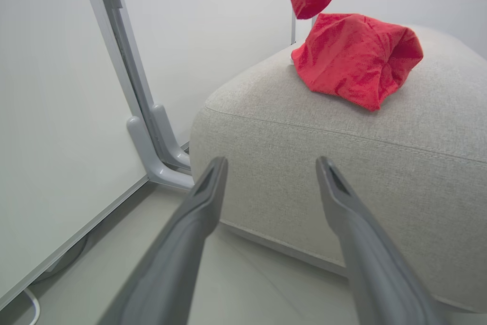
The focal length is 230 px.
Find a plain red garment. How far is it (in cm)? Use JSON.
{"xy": [357, 56], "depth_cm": 27.8}
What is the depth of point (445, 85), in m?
0.327
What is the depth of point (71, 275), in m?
0.469
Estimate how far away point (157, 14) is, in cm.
55.4
